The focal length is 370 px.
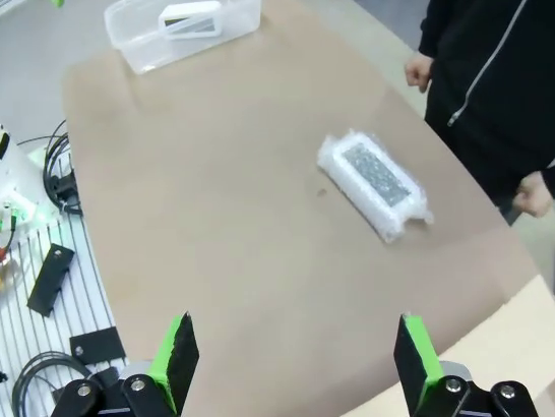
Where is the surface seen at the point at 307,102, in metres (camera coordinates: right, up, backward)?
(0.053, 0.189, -0.639)

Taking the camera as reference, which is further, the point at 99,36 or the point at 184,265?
the point at 99,36

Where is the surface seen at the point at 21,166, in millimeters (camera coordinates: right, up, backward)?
(-546, 94, -655)

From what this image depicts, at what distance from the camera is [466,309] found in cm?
45.7

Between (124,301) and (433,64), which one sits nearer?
(124,301)

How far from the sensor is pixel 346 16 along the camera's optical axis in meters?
2.16

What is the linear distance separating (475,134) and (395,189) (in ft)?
0.90

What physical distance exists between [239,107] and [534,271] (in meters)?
0.57

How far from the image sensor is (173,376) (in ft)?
0.38

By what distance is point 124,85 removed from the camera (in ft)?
2.27

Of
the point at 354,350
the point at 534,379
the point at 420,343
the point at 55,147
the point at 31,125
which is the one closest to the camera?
the point at 420,343

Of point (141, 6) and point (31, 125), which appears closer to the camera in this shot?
point (141, 6)

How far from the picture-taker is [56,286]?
0.63 m

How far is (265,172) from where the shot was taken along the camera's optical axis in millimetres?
574

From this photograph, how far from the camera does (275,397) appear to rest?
421 millimetres

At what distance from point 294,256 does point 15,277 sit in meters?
0.62

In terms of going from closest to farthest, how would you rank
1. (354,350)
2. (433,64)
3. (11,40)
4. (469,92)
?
1. (354,350)
2. (469,92)
3. (433,64)
4. (11,40)

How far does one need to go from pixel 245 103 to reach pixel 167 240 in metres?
0.28

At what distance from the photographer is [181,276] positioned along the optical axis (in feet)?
1.65

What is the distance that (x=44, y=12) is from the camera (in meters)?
2.61

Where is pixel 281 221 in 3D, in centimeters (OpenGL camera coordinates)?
(0.5, -1.8, -53.4)

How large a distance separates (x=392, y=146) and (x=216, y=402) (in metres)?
0.47

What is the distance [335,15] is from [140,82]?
1.89 metres
